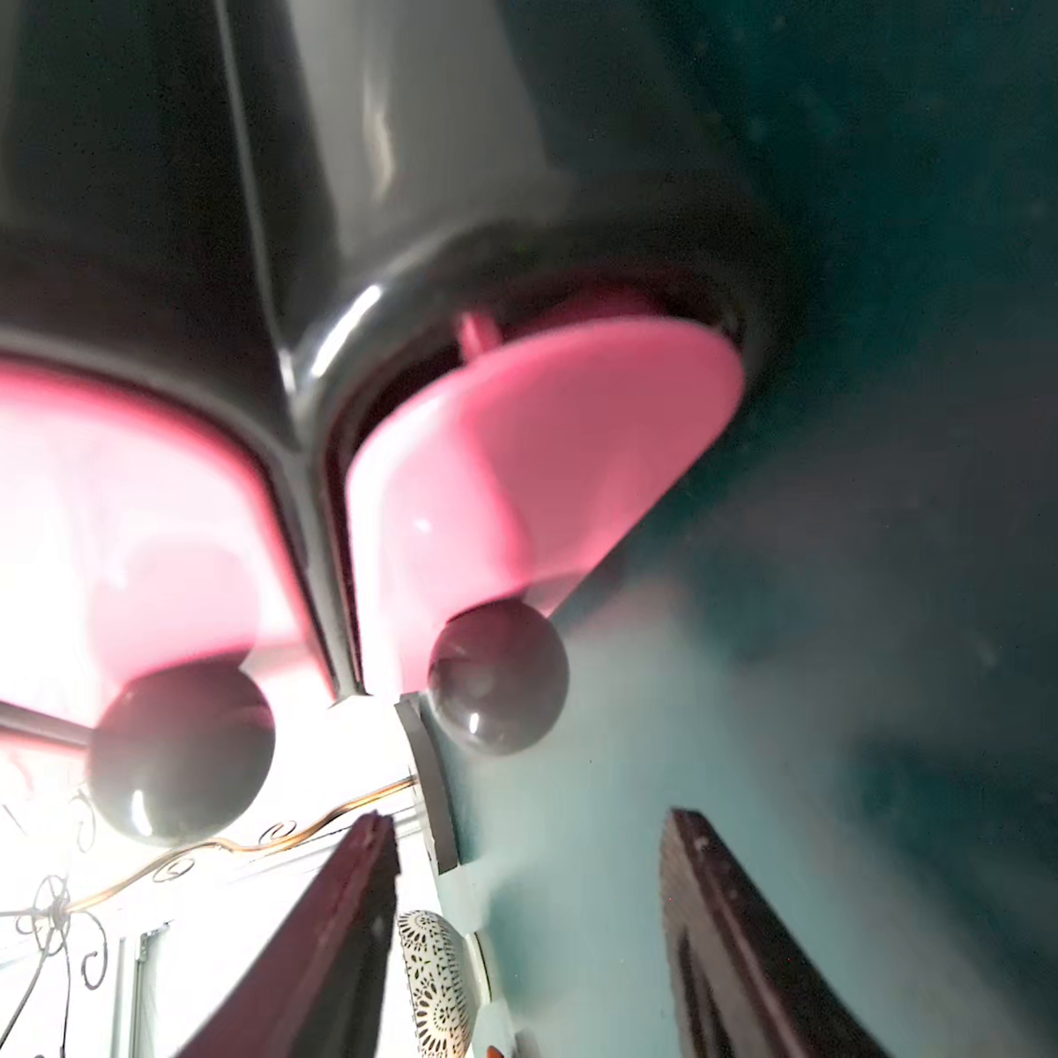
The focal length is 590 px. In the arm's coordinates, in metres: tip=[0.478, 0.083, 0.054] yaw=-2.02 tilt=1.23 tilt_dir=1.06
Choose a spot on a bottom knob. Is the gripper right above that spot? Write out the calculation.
Bottom knob: pixel (497, 672)
Going straight down, the gripper lands at: (739, 781)
Gap right in the picture ≈ -0.026 m
Gap up in the picture ≈ 0.013 m
Picture right, in the arm's axes = (cos(yaw), sin(yaw)) = (cos(-2.02), sin(-2.02)) = (-0.434, -0.901)
Picture up, in the arm's axes = (-sin(yaw), cos(yaw)) = (0.901, -0.434)
Move = gap right × picture right + gap up × picture up = -0.026 × (-0.434, -0.901) + 0.013 × (0.901, -0.434) = (0.023, 0.018) m
Target = tip + move = (0.478, 0.083) + (0.023, 0.018) = (0.501, 0.101) m
Distance to move = √(0.023² + 0.018²) = 0.029 m
Lined up (within 0.02 m)? 0.029 ≥ 0.02, so no
